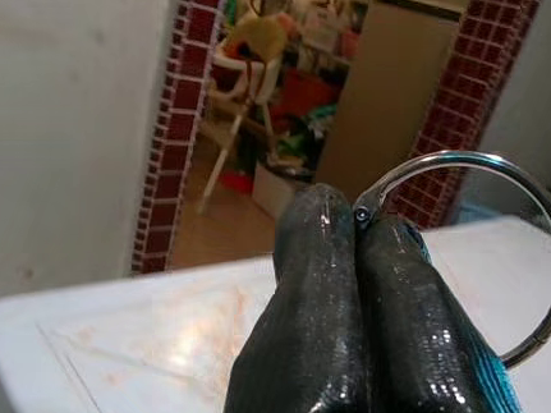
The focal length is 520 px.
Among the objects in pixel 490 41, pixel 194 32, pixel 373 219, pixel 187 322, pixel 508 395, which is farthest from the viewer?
pixel 490 41

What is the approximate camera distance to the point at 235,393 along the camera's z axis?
0.202ft

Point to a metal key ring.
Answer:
[520, 247]

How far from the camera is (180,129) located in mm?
863

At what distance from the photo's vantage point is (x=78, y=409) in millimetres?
290

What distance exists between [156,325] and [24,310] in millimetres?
86

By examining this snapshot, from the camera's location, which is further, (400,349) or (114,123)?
(114,123)

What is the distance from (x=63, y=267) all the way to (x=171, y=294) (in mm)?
527

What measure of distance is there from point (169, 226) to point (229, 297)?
1.667 ft

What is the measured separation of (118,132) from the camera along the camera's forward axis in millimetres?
833

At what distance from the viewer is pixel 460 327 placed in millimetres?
62

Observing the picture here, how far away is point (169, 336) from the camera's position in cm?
36.8

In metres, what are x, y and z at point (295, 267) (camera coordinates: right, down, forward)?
(0.003, 0.009, 0.074)

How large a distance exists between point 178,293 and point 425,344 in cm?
37.5

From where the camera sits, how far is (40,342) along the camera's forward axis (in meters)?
0.333

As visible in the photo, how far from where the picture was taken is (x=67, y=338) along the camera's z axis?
34.2 centimetres

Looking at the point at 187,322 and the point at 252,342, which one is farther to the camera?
the point at 187,322

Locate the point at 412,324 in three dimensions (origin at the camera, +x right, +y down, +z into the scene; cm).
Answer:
(1.7, 1.5, 6.3)
